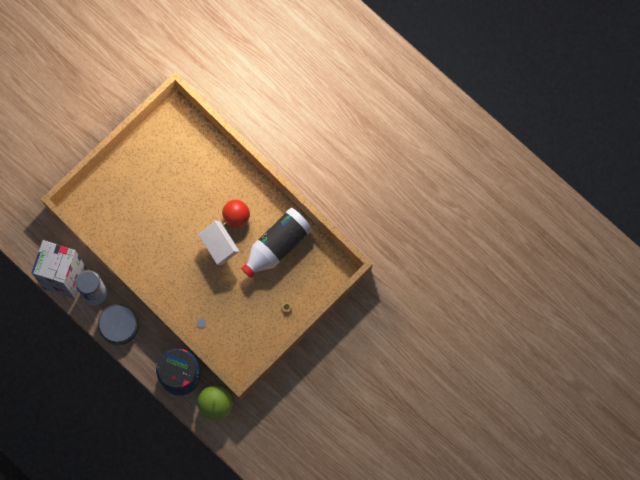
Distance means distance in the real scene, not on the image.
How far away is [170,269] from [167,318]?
0.455ft

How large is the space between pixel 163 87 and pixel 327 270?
531 mm

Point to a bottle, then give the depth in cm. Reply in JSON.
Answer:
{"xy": [277, 242], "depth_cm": 375.8}

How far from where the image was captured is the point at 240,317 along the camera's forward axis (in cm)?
379.2

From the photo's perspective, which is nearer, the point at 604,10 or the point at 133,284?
the point at 133,284

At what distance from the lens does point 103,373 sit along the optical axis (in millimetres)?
4662

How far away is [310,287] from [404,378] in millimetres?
281

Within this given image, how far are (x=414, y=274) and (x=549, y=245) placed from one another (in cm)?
30.1

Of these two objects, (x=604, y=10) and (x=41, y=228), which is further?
(x=604, y=10)

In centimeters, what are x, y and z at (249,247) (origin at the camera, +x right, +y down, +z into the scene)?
(-15.3, 1.6, 382.3)

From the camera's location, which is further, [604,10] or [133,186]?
[604,10]

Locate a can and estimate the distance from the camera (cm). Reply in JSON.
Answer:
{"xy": [118, 324], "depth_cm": 375.3}

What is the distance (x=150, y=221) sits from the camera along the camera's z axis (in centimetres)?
383.2

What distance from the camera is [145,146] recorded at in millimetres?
3865

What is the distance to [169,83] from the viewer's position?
3820 mm

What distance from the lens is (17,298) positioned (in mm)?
4699

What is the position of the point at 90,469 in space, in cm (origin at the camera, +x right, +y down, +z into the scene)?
(-59.9, 59.9, 461.1)

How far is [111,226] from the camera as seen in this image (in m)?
3.829

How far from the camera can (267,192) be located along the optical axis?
3848 mm
